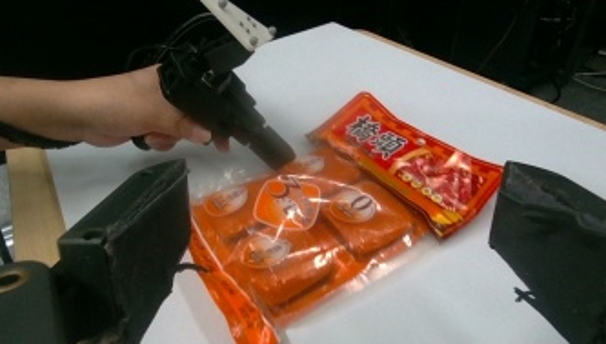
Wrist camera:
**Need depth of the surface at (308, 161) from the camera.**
36.8 cm.

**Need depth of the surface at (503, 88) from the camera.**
49.5 cm.

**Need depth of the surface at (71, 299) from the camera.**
6.3 cm.

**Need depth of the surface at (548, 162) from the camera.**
37.7 cm.

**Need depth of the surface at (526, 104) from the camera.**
46.0 cm.

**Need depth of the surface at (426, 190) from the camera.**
32.7 cm.

